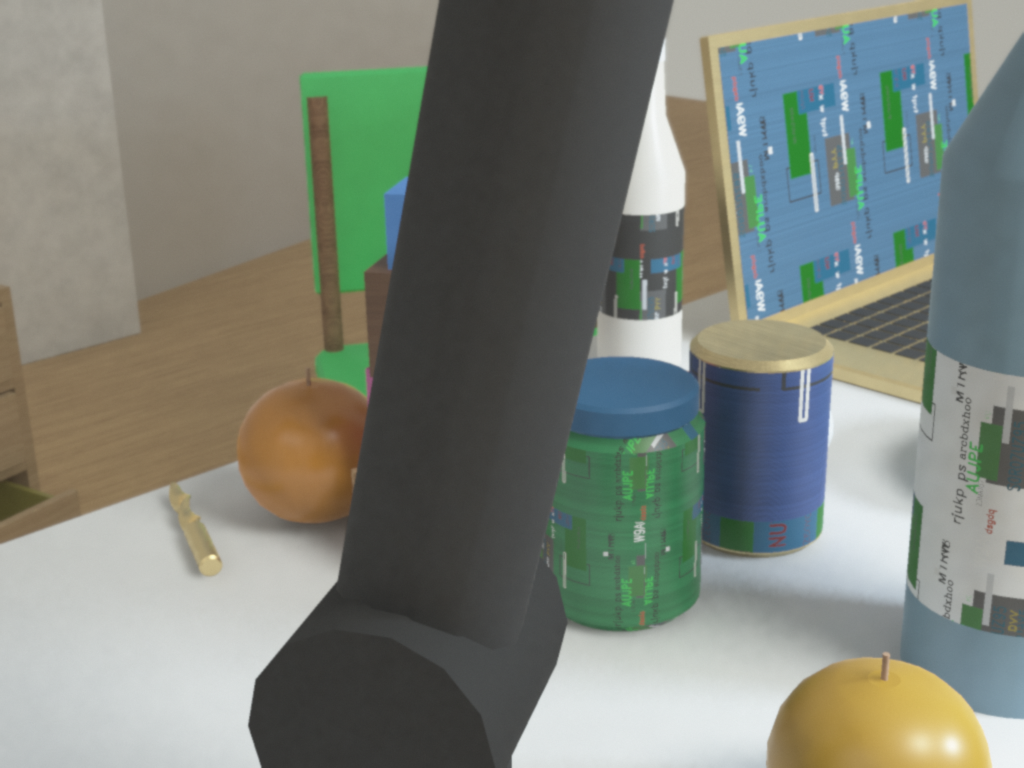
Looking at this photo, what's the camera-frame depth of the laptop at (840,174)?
111.6 centimetres
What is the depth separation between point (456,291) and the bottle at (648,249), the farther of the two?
61.6 centimetres
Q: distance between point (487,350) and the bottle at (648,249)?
62.5 centimetres
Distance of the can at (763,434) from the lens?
73.0 centimetres
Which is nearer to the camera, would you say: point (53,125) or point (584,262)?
point (584,262)
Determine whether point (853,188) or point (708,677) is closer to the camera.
point (708,677)
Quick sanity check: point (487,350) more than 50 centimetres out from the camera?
nope
